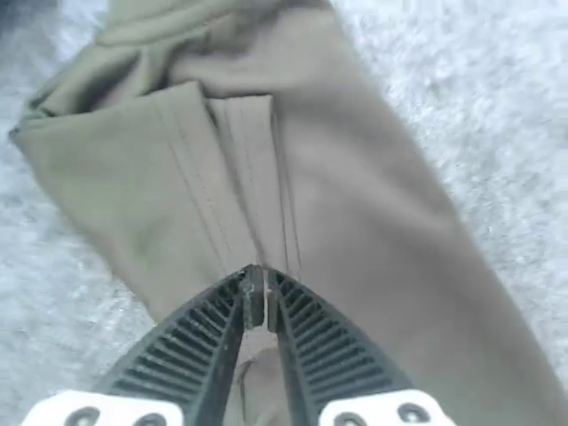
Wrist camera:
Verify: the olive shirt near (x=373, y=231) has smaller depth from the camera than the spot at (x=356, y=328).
No.

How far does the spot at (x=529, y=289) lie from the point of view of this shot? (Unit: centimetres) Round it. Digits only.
20

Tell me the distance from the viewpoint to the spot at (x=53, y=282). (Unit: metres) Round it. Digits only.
0.18

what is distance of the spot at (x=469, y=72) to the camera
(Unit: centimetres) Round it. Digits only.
17

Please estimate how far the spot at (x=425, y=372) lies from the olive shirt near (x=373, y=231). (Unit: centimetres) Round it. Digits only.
7

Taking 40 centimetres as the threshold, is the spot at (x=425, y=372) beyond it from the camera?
No.

